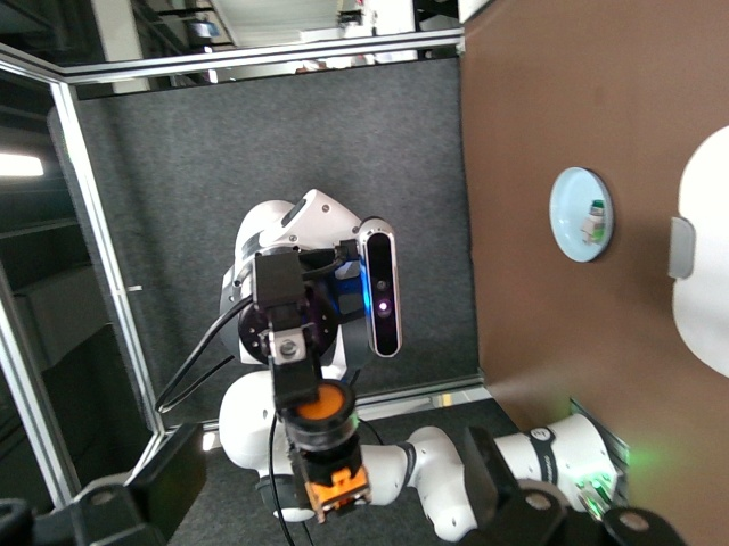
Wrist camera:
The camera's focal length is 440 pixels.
<question>When you look at this picture and think about how far things are from the camera, which would you say is nearer, the spot at <352, 462> or the spot at <621, 385>?</question>
<answer>I'd say the spot at <352, 462>.</answer>
<question>Can you tell if the spot at <701, 170> is closer to the camera than the spot at <297, 109>?</question>
<answer>yes</answer>
<question>Report the depth value at the spot at <416, 311>.</question>
<answer>162.6 cm or so.</answer>
<question>I want to know how far the spot at <330, 239> is from the spot at <297, 109>.</question>
<answer>Best guess: 117.4 cm.</answer>
<question>Out of the spot at <330, 239> and the spot at <260, 389>, which is closer in?</question>
<answer>I'd say the spot at <330, 239>.</answer>
<question>Report the point-to-point distance between the spot at <352, 462> and the spot at <416, 311>.</question>
<answer>Roughly 142.5 cm.</answer>
